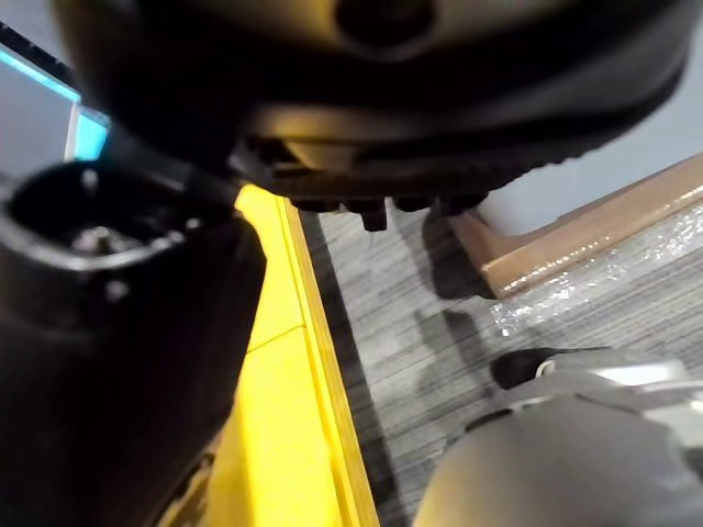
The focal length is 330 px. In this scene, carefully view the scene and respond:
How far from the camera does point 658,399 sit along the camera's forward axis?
9.5 centimetres

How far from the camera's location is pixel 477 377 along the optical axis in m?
0.634

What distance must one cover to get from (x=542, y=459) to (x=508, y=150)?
0.257ft

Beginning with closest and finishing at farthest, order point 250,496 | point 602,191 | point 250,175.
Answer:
point 250,175 → point 602,191 → point 250,496

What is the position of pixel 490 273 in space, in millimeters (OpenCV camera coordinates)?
(202, 7, 508)

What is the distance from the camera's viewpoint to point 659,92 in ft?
0.172

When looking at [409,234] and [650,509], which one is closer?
[650,509]

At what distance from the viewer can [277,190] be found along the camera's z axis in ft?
0.244

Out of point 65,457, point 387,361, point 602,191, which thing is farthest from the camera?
point 387,361

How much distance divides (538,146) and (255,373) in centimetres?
58.7

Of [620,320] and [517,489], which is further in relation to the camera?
[620,320]

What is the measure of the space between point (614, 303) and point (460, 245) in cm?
28.5

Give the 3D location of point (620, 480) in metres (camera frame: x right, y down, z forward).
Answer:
(0.059, 0.047, 0.074)

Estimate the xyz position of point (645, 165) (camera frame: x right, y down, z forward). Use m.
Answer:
(0.333, -0.121, 0.384)

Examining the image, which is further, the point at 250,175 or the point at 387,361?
the point at 387,361

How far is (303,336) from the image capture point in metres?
0.557

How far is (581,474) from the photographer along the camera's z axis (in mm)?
78

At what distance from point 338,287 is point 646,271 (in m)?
0.594

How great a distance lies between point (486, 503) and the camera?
8.9 cm

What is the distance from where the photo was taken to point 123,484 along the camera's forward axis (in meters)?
0.041

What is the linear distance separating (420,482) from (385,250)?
1.562 ft

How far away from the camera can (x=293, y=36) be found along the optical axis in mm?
41

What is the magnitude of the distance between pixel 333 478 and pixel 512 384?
0.351m
